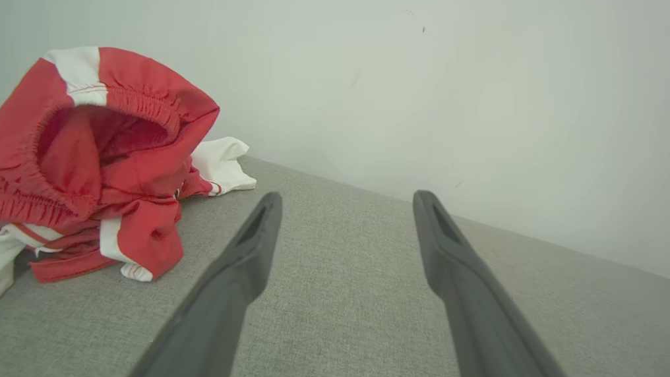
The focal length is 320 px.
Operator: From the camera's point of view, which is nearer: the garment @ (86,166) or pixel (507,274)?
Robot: The garment @ (86,166)
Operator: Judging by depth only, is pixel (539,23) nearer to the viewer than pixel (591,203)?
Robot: Yep
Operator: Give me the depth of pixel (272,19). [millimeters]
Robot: Roughly 519mm
